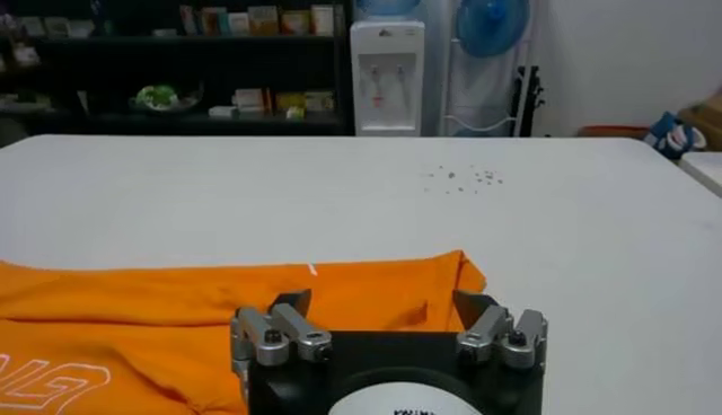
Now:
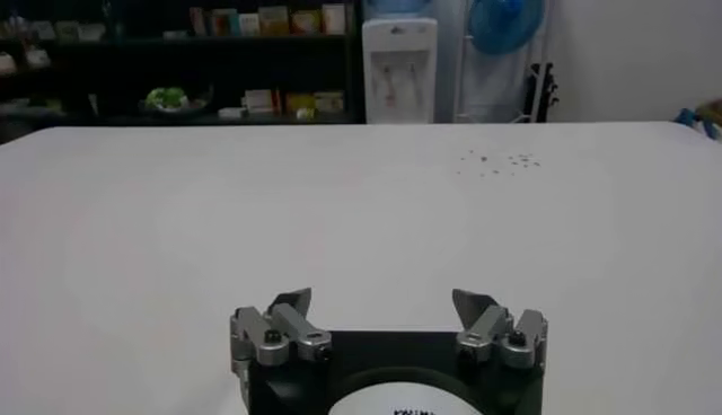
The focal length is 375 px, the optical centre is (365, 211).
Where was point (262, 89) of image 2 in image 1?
[252, 88]
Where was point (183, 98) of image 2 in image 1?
[173, 97]
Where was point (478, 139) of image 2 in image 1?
[450, 153]
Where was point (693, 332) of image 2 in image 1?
[611, 349]
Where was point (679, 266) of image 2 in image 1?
[612, 286]
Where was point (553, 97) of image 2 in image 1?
[539, 99]
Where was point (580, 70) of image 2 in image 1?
[566, 73]
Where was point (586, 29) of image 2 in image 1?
[571, 33]
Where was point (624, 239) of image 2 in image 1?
[568, 259]
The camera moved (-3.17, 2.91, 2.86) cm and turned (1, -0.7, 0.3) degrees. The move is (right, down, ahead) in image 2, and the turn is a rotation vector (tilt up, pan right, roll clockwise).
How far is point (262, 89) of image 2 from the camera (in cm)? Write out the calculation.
In image 1: (252, 88)
Lens distortion: small
With the camera's turn undone = (252, 88) rotated by (-1, 0.7, -0.3) degrees = (257, 96)
Disparity in y = 96 - 89 = 7 px, too small to triangulate
Depth by eye ≈ 197.7 cm
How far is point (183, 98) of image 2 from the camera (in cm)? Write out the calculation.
In image 1: (173, 97)
Lens distortion: small
With the camera's turn undone = (173, 97) rotated by (-1, 0.7, -0.3) degrees = (179, 106)
Disparity in y = 106 - 98 = 8 px, too small to triangulate
Depth by eye ≈ 181.0 cm
